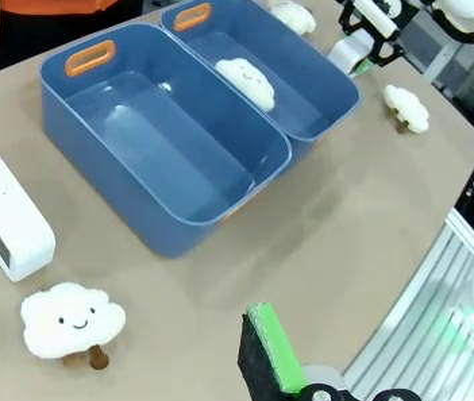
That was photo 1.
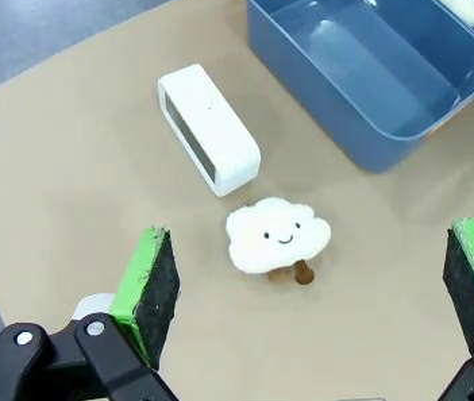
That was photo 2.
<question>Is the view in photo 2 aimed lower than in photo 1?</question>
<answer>yes</answer>
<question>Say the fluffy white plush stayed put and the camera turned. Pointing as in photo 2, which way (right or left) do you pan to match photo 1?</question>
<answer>right</answer>
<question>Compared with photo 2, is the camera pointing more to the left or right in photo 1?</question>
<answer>right</answer>
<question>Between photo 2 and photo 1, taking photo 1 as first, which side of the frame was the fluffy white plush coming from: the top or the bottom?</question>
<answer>the bottom</answer>
